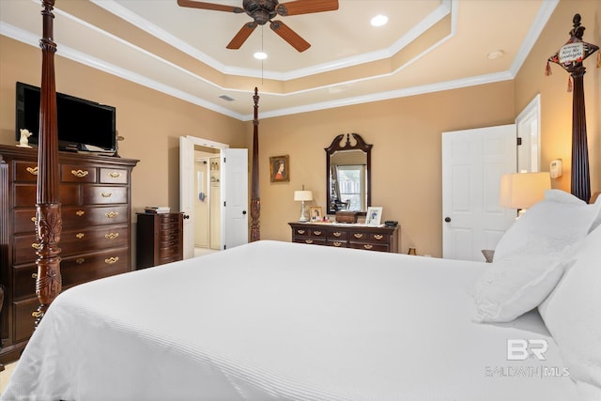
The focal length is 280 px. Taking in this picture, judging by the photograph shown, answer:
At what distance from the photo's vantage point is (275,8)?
227 centimetres

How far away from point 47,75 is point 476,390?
216 cm

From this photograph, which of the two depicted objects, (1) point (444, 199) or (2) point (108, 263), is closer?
(2) point (108, 263)

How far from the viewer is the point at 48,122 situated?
1.47 meters

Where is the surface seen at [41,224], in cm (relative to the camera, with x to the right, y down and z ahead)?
(-132, 12, 145)

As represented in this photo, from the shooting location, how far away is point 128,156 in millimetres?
3545

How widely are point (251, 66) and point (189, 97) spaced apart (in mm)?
1103

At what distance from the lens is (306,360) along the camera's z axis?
28.5 inches

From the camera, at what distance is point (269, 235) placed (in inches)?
207

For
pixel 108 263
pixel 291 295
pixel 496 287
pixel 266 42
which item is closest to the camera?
pixel 496 287

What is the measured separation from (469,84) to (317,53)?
6.63ft

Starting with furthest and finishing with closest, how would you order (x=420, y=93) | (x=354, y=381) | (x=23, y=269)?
(x=420, y=93) → (x=23, y=269) → (x=354, y=381)

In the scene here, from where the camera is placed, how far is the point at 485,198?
3.53 m

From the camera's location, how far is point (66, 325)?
111cm

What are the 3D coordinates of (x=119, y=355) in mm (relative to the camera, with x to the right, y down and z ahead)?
(-589, 505, 924)

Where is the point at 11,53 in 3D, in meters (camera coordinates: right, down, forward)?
(-2.64, -1.35, 2.60)

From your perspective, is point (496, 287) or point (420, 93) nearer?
point (496, 287)

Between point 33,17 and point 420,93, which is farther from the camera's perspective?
point 420,93

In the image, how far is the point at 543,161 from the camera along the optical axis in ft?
8.29

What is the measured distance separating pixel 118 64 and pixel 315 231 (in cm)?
325

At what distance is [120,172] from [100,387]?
2.47 metres

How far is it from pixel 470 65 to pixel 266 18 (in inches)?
97.2

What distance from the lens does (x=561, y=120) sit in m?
2.10
